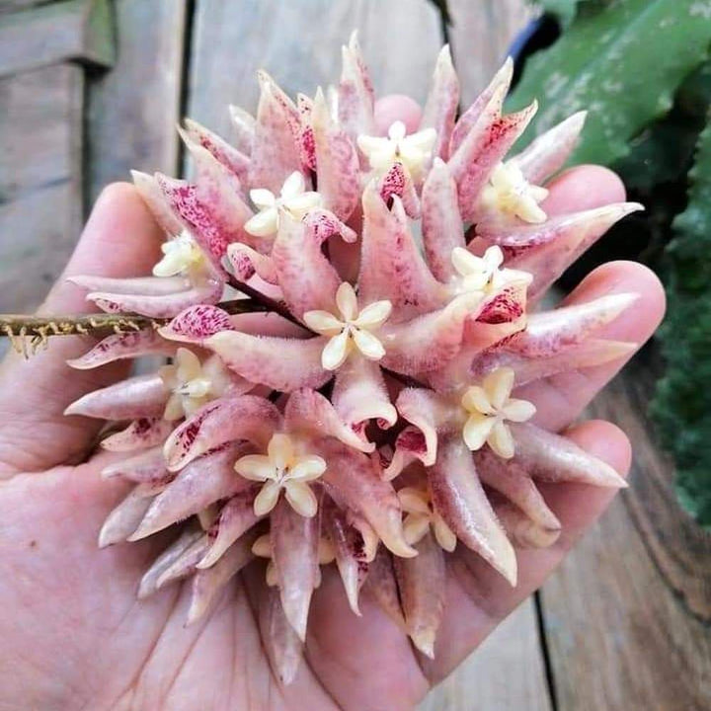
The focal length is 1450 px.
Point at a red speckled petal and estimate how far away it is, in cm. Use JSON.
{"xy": [469, 507], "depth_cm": 27.6}
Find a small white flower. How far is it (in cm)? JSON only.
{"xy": [494, 413], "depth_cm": 27.4}
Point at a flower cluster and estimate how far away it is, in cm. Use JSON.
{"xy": [349, 353], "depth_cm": 27.2}
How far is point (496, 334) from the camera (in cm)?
27.0
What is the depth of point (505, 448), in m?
0.28
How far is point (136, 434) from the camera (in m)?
0.29
